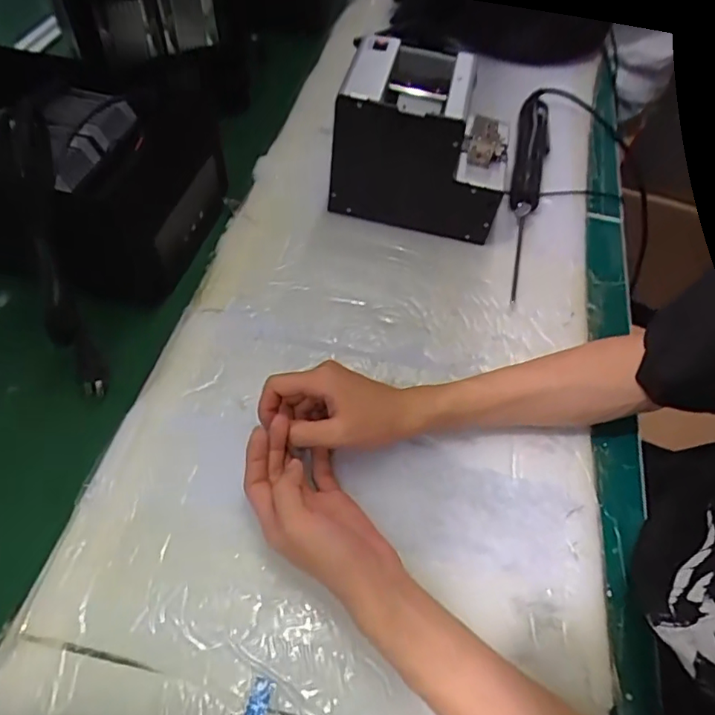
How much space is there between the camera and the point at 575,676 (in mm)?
380

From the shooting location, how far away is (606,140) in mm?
768

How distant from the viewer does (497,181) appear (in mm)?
558

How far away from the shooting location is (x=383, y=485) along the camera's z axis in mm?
443

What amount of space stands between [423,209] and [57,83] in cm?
38.1

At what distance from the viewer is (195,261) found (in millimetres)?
573

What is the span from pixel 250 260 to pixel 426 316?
0.190m

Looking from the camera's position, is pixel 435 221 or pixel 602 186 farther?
pixel 602 186

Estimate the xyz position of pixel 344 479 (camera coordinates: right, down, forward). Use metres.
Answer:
(-0.010, 0.097, 0.438)

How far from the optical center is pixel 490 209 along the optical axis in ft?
1.890

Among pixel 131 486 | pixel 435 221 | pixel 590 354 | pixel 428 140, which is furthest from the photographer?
pixel 435 221

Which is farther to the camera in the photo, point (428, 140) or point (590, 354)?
point (428, 140)

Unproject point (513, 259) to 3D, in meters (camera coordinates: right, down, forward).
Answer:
(0.167, -0.105, 0.593)

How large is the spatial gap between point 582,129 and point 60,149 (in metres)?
0.651

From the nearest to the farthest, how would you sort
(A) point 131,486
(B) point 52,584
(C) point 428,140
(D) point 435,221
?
1. (B) point 52,584
2. (A) point 131,486
3. (C) point 428,140
4. (D) point 435,221

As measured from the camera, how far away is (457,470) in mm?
458

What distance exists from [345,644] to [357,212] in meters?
0.420

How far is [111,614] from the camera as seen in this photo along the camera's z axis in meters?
0.370

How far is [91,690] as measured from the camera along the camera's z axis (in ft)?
1.137

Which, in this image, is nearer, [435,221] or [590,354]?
[590,354]

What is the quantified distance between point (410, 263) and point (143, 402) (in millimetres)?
298

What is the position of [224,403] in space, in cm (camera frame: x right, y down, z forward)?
(-11.4, 4.0, 47.2)

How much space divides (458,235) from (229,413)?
318 mm
